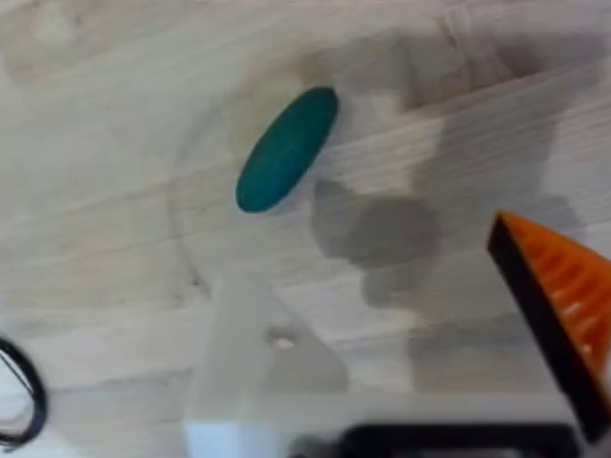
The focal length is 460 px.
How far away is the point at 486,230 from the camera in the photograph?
28.7 cm

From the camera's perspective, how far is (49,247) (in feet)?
1.20

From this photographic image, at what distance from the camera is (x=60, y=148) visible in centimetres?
35.0

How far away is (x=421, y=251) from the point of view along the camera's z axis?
298mm

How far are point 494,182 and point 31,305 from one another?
363 mm

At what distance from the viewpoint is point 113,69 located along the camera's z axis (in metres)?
0.33

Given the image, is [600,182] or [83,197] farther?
[83,197]

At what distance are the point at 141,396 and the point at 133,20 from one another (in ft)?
0.91

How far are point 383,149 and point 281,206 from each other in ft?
0.25

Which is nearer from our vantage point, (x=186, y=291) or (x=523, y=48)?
(x=523, y=48)

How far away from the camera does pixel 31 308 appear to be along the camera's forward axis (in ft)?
1.24

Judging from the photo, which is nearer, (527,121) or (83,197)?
(527,121)

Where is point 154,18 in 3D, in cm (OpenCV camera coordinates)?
(-10.3, -14.4, 31.9)

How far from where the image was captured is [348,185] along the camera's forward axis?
30.4cm

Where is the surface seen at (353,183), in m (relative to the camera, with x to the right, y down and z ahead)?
(0.031, -0.029, 0.303)

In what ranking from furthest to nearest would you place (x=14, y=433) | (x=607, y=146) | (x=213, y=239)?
(x=14, y=433) > (x=213, y=239) > (x=607, y=146)

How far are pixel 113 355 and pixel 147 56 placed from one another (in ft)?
0.74

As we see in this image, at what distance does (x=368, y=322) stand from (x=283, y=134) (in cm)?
13.8

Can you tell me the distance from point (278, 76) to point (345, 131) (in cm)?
5.8

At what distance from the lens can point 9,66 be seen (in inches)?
13.79

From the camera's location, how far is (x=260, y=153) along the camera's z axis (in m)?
0.27

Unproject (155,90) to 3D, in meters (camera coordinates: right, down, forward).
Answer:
(-0.105, -0.097, 0.326)

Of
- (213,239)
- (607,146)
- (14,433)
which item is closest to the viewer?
(607,146)
